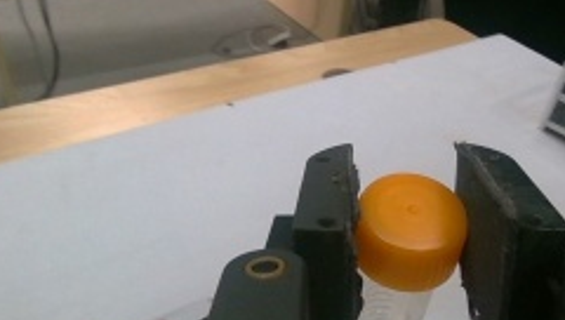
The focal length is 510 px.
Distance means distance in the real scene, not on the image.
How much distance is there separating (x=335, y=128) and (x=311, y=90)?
63 millimetres

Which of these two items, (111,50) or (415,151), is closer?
(415,151)

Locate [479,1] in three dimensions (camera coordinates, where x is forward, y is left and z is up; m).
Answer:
(1.416, -0.564, 0.456)

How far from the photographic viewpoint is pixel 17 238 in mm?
331

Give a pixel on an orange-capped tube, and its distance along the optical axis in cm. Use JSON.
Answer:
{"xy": [408, 236], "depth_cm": 8.7}

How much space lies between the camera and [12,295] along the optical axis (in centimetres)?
29.8

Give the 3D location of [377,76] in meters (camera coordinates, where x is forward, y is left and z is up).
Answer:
(0.528, -0.101, 0.087)

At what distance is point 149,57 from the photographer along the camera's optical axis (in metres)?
1.96

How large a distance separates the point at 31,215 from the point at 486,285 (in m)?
0.33

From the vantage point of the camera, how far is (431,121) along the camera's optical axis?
46.8 centimetres

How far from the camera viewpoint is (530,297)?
2.89 inches

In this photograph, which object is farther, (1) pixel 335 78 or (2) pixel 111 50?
(2) pixel 111 50

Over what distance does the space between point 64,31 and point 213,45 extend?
0.55m

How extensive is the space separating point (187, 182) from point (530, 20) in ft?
3.88

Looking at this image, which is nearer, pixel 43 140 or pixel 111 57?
pixel 43 140

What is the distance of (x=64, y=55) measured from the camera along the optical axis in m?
1.92

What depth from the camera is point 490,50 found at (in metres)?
0.61

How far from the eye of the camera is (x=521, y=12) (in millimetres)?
1274
